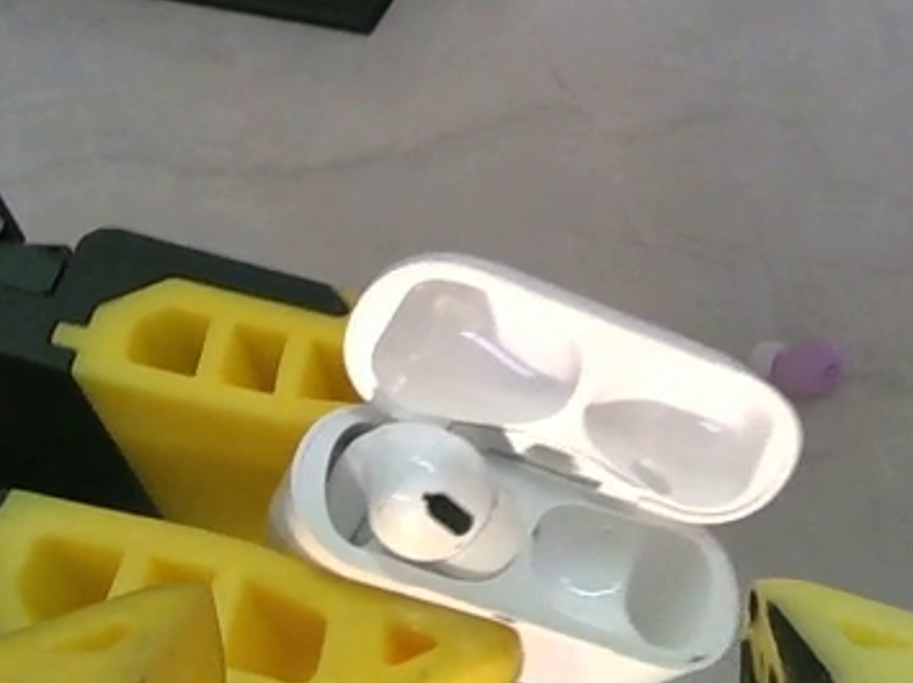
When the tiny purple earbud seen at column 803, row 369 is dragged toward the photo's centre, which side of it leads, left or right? left
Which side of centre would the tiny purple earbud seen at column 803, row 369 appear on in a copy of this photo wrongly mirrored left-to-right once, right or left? left
